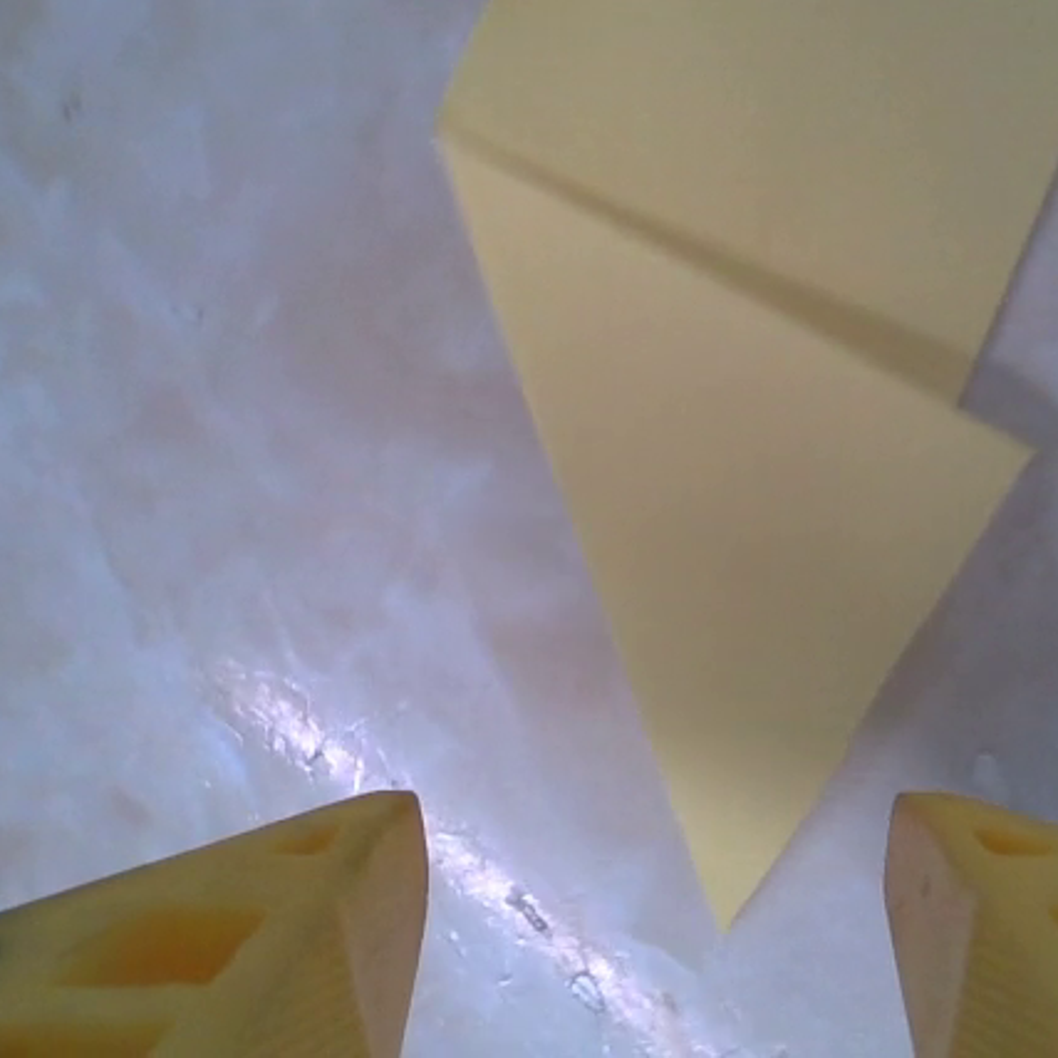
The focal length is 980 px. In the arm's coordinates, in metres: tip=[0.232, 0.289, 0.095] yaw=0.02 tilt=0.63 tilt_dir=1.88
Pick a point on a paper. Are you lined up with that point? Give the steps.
Paper: at (836, 234)
Where the gripper would land if lowered straight down: (747, 745)
Offset right in the image ≈ 0.018 m
Offset up in the image ≈ 0.090 m
Image right, in the arm's axes = (cos(yaw), sin(yaw)) = (cos(0.02), sin(0.02)) = (1.000, 0.020)
Image up, in the arm's axes = (-sin(yaw), cos(yaw)) = (-0.020, 1.000)
Move = offset right × image right + offset up × image up = 0.018 × (1.000, 0.020) + 0.090 × (-0.020, 1.000) = (0.016, 0.090) m
Goal = tip + move = (0.232, 0.289) + (0.016, 0.090) = (0.248, 0.379) m
Distance to move = √(0.016² + 0.090²) = 0.091 m
Lined up (within 0.02 m)? 0.091 ≥ 0.02, so no
